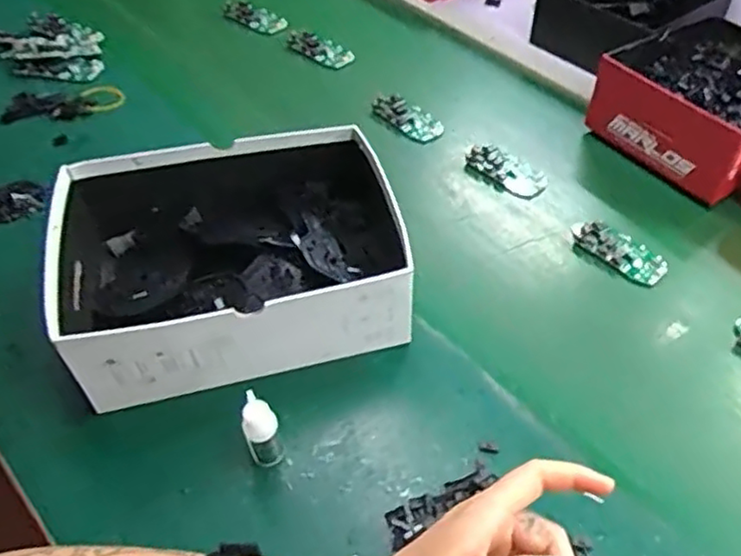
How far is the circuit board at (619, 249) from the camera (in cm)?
65.2
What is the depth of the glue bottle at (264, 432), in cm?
44.9
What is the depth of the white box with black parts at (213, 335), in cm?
54.2
